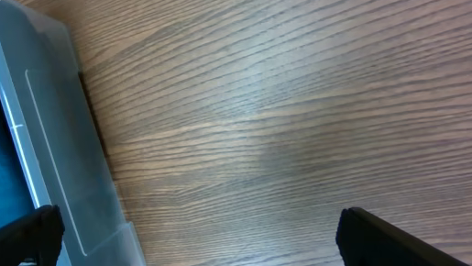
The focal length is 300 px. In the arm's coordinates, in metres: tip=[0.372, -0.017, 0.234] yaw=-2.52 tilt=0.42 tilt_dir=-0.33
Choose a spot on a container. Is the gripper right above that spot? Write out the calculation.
Container: pixel (26, 38)
Where the gripper would land: (258, 126)
Offset right in the picture ≈ -0.231 m
Offset up in the picture ≈ 0.094 m
Picture right, in the arm's axes = (cos(yaw), sin(yaw)) = (cos(-2.52), sin(-2.52)) = (-0.813, -0.582)
Picture up, in the arm's axes = (-sin(yaw), cos(yaw)) = (0.582, -0.813)
Move = offset right * picture right + offset up * picture up = -0.231 * (-0.813, -0.582) + 0.094 * (0.582, -0.813) = (0.243, 0.058) m
Target = tip + move = (0.372, -0.017) + (0.243, 0.058) = (0.615, 0.041) m
Distance to move = sqrt(0.243^2 + 0.058^2) = 0.250 m
Lined up (within 0.02 m)? 0.250 >= 0.02, so no
